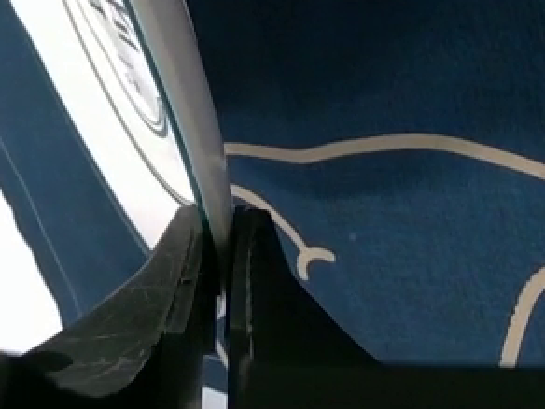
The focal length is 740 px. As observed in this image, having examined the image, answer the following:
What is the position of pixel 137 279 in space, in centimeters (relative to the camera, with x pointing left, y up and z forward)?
(1.9, -1.1, 10.6)

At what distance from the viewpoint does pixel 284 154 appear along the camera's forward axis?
241 mm

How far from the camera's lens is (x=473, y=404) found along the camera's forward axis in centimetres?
3.4

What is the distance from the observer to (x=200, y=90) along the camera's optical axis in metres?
0.120

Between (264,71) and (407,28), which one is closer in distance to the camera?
(407,28)

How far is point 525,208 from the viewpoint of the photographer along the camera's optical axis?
19.1 cm

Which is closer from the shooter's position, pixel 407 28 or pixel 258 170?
pixel 407 28

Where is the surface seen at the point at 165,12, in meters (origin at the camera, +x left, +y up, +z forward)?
(0.017, 0.031, 0.114)

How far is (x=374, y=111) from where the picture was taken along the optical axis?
0.208 meters

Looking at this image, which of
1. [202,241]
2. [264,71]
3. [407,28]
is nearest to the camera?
[202,241]

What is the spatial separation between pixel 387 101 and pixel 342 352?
0.128m

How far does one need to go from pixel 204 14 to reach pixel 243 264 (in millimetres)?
140

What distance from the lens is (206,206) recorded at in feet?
0.415

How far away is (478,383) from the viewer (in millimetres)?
34

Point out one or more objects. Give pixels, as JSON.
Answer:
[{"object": "plate", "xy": [90, 6]}]

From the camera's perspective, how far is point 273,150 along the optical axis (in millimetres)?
244

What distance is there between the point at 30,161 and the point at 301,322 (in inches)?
12.13

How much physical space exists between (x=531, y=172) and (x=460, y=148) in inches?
0.76
